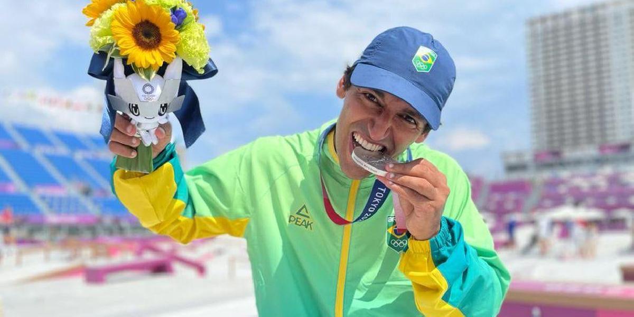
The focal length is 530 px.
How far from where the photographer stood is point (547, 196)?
43938 mm

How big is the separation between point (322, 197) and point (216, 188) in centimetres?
40

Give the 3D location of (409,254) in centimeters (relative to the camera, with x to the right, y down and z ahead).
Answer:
(25, 26, 144)

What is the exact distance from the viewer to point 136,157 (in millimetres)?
1587

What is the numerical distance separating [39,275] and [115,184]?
551 inches

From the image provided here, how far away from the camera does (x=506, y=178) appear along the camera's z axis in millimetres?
58250

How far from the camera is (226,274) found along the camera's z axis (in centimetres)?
1441

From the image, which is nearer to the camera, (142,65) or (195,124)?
(142,65)

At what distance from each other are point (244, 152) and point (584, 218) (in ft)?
70.0

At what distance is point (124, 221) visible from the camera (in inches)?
1399

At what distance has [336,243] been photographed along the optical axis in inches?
71.1

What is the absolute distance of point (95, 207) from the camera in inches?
1463

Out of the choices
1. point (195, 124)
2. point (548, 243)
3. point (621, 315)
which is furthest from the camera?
point (548, 243)

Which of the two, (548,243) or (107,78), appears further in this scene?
(548,243)

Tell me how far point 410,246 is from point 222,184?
0.81 metres

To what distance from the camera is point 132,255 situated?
20.1m

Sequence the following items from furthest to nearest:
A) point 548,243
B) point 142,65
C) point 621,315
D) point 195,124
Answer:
point 548,243 > point 621,315 > point 195,124 > point 142,65

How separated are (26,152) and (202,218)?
41.1m

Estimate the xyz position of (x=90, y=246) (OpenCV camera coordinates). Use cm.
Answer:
(-877, 341, 2036)

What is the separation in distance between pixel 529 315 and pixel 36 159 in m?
39.8

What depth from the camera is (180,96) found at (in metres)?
1.47

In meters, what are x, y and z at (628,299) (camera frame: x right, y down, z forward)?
(2.46, 1.11, 4.16)

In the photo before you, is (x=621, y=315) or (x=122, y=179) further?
(x=621, y=315)
